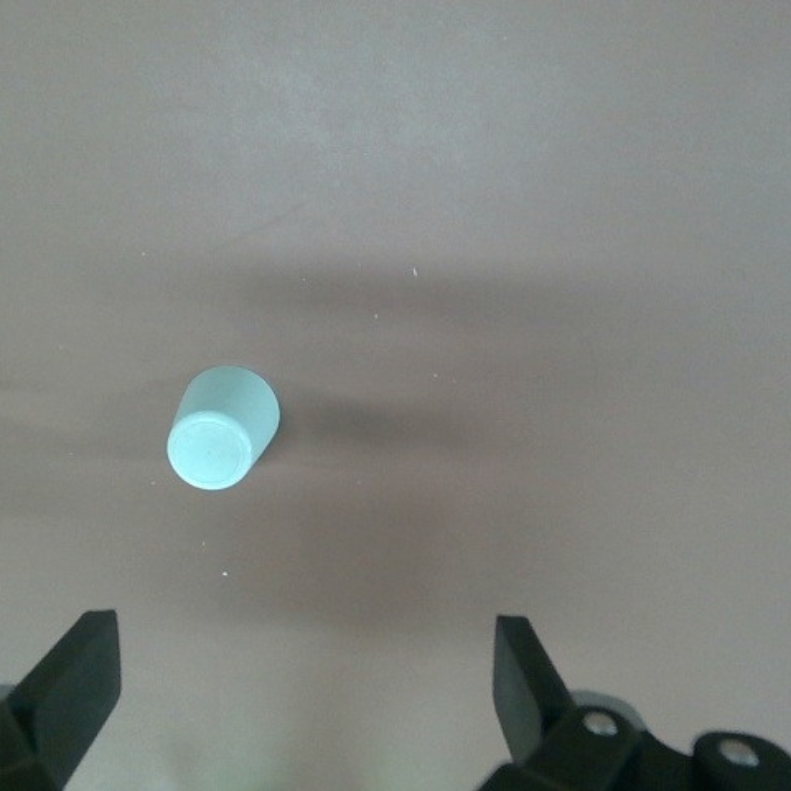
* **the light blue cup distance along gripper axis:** 258 mm.
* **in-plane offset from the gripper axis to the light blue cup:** Left by 70 mm and up by 18 mm.
